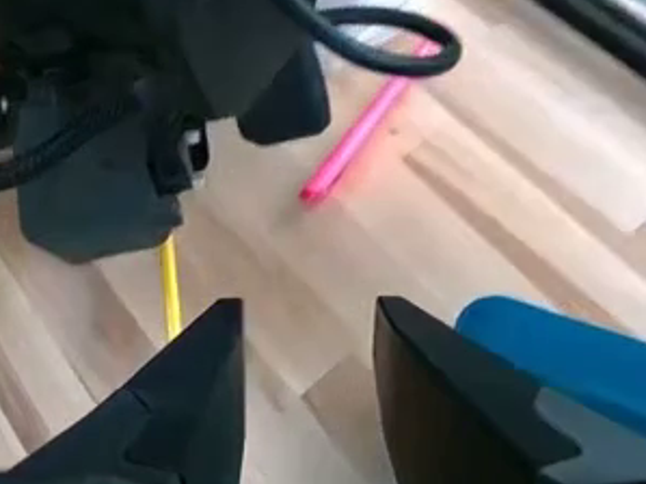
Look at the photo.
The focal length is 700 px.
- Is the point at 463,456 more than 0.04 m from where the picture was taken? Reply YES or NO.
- YES
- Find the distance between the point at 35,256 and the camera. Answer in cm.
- 41.1 cm, roughly.
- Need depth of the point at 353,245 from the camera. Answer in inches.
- Depth: 15.9 in.
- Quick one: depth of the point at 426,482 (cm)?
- The point at 426,482 sits about 8.6 cm away.
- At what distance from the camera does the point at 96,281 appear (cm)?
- 40.3 cm or so.
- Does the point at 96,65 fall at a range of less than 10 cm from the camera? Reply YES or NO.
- NO
